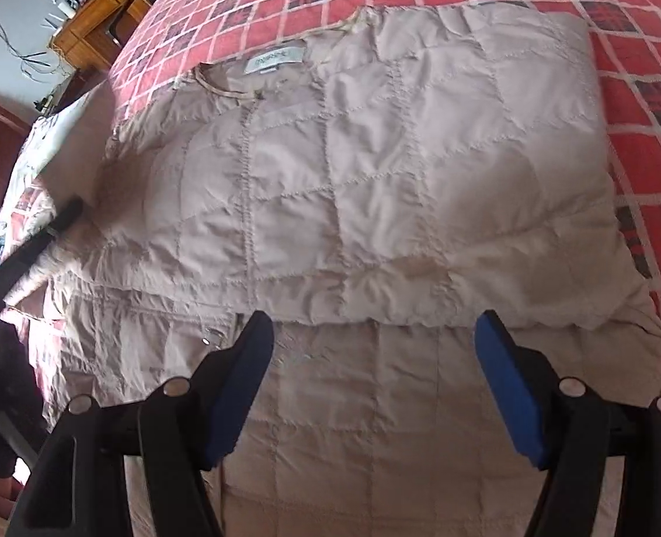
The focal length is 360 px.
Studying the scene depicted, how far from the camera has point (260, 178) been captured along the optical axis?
0.21 m

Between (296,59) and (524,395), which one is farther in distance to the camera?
(296,59)

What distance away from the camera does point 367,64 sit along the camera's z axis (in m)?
0.22

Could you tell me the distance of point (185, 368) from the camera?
0.698ft

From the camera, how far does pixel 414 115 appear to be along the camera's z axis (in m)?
0.19

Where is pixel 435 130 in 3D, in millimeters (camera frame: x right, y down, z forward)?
(57, -75, 178)

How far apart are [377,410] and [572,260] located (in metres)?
0.12

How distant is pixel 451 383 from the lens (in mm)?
153

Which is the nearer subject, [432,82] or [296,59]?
[432,82]

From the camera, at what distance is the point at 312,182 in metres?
0.20

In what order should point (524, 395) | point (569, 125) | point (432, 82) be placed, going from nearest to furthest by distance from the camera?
point (524, 395) → point (569, 125) → point (432, 82)

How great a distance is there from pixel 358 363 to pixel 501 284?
0.258 ft

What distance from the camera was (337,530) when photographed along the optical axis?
0.498ft

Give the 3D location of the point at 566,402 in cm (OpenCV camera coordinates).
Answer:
(5.1, 3.2, 6.4)

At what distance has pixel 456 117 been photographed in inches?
6.81

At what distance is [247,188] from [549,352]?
0.633ft

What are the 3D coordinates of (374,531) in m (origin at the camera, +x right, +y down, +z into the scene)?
(0.017, 0.135, 0.145)

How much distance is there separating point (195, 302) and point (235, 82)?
0.20 m

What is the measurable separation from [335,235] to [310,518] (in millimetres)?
158

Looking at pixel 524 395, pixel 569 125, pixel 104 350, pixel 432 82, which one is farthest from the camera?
pixel 104 350

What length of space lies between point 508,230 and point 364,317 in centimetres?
8.2

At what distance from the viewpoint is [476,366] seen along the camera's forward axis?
15.1 cm

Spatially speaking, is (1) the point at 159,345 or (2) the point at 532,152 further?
(1) the point at 159,345
